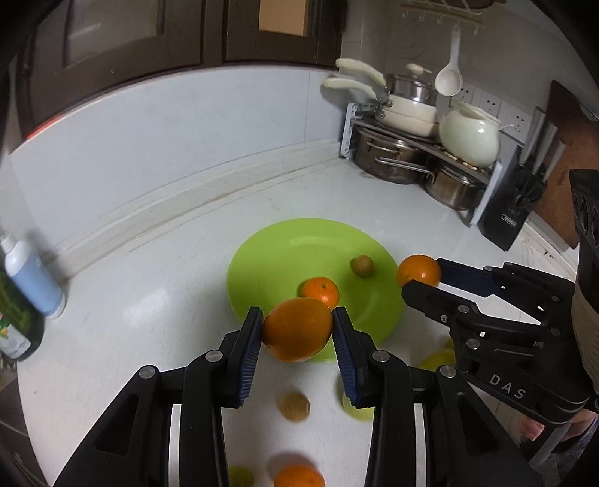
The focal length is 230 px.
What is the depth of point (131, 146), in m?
0.257
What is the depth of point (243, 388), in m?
0.069
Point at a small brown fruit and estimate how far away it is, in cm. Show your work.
Location: (362, 266)
Edges: (357, 256), (367, 277)
Apparent span = sqrt((367 - 357)**2 + (277 - 256)**2) = 23 px
Physical span ~ 3.1 cm
Distance = focal length * physical span / apparent span = 230 * 3.1 / 23 = 31.0 cm
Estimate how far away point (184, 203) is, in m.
0.374
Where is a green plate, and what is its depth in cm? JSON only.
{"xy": [284, 258], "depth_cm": 31.3}
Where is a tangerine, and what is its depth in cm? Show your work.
Location: (320, 290)
Edges: (304, 282), (340, 299)
Apparent span = sqrt((340 - 304)**2 + (299 - 282)**2) = 40 px
Physical span ~ 4.3 cm
Distance = focal length * physical span / apparent span = 230 * 4.3 / 40 = 24.7 cm
